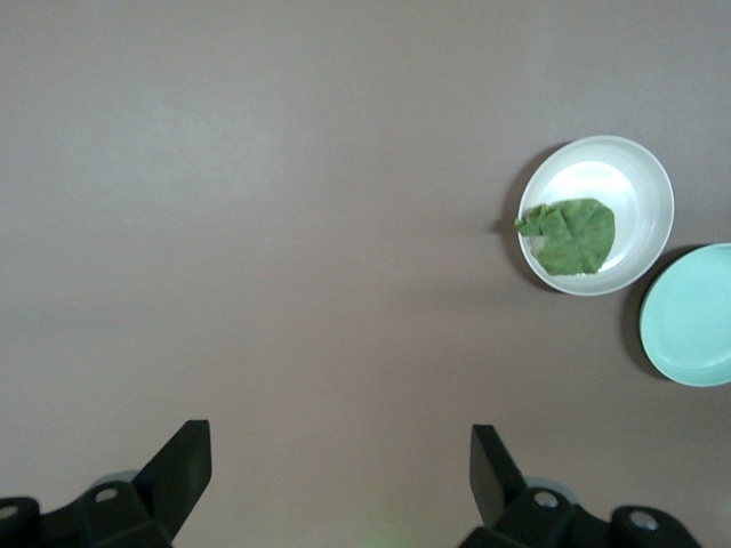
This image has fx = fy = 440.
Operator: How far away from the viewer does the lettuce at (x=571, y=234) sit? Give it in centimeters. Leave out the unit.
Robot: 56.2
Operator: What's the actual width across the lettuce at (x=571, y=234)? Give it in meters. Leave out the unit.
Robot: 0.111
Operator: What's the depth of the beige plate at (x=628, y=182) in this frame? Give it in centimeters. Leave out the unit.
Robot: 55.9
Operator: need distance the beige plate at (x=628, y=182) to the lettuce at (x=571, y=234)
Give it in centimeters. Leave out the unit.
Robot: 9.8
